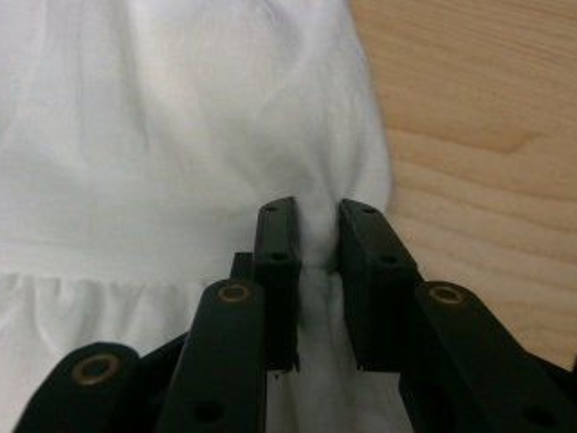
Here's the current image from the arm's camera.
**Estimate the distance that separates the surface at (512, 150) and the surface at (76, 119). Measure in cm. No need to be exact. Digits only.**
15

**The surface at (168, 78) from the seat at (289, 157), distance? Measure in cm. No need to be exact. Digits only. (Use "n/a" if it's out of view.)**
n/a

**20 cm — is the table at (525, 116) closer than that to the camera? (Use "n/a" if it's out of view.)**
yes

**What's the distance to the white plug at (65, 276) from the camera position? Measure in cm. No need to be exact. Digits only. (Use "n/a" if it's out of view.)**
n/a

